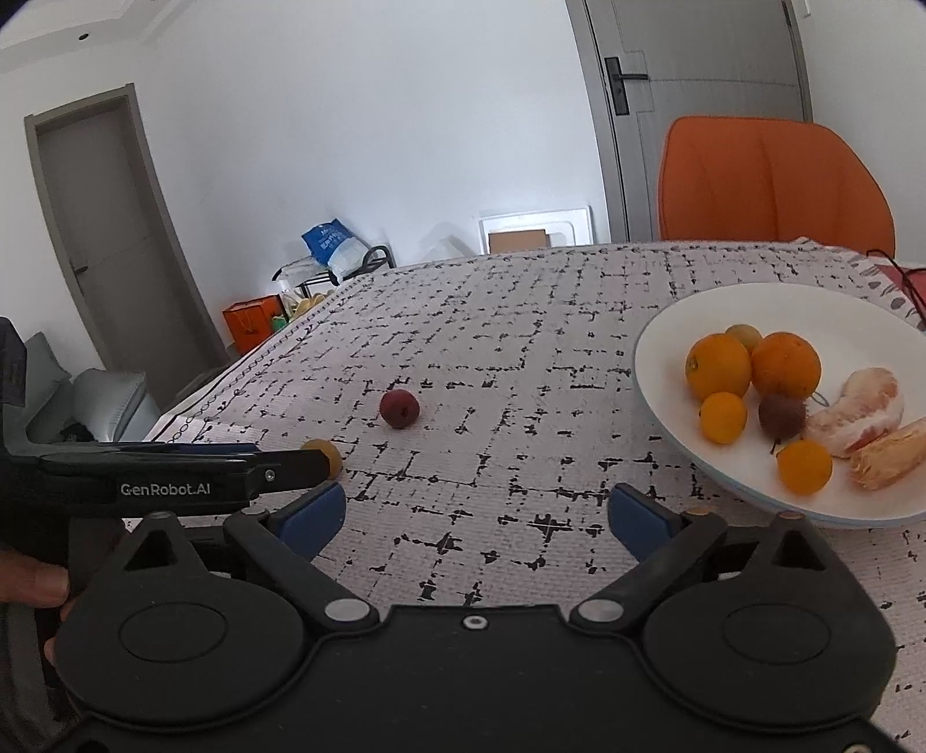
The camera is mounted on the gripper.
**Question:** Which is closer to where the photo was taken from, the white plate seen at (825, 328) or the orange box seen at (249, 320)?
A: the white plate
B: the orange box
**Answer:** A

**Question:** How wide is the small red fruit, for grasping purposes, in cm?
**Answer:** 2.6 cm

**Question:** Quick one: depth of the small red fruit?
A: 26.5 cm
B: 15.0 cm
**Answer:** A

